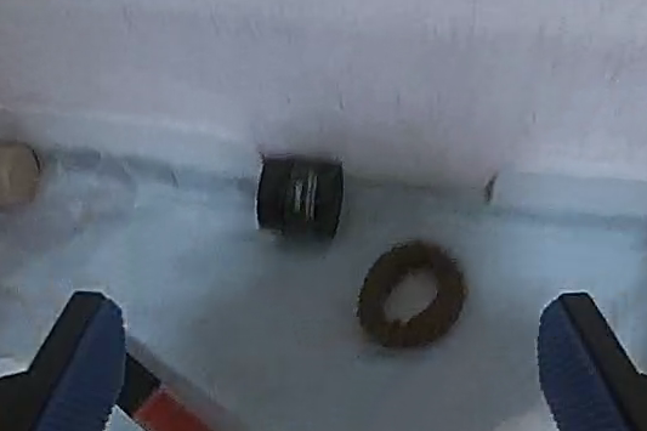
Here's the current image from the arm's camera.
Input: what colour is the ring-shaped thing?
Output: it's brown.
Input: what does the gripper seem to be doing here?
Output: it looks like it's reaching in with its jaws open, probably to pick up one of the small objects.
Input: Judging by the image, how wide do you think the black cylindrical cap near 302,193 is? Give it in millimetres.
Output: Somewhere near 36 millimetres.
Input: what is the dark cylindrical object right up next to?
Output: it's next to the pale wall at the back.
Input: From this vantage point, how far off is the item near 187,412? Give it in millimetres.
Output: The camera is 256 millimetres from the item near 187,412.
